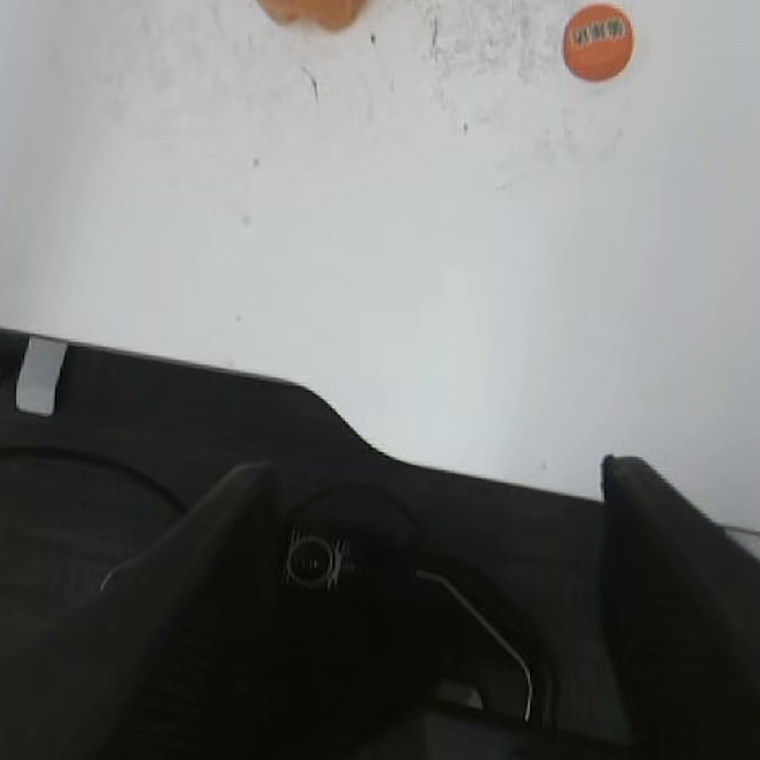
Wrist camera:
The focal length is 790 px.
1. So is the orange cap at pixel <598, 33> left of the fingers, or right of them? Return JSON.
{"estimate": "right"}
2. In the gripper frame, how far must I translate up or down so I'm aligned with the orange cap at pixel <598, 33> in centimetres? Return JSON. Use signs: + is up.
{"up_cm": 5.9}
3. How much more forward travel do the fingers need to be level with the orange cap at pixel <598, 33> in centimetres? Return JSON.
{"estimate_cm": 25.5}
